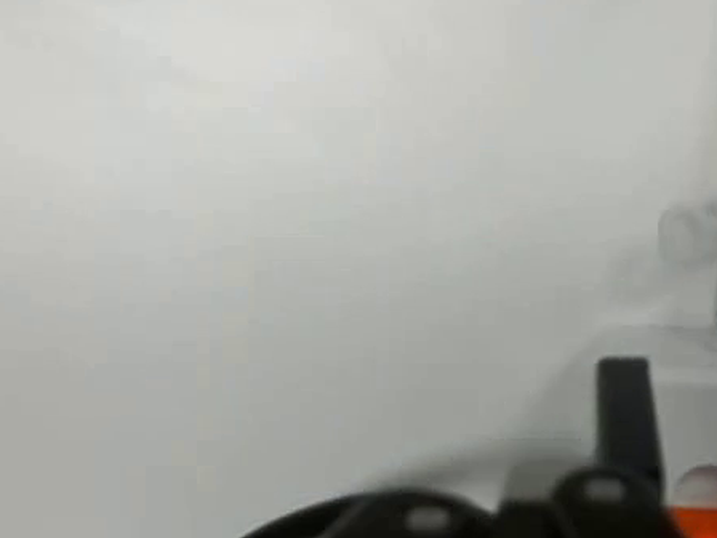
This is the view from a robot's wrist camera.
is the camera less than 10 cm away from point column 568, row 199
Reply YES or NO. NO
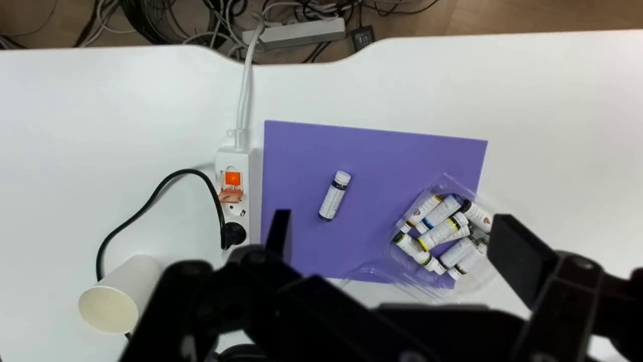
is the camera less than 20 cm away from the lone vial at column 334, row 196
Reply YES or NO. NO
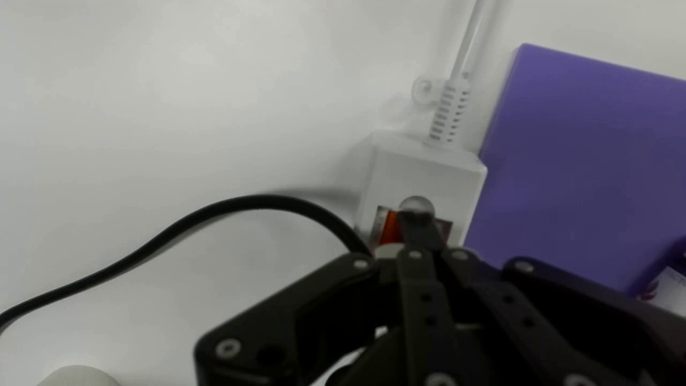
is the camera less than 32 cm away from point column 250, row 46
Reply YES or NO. YES
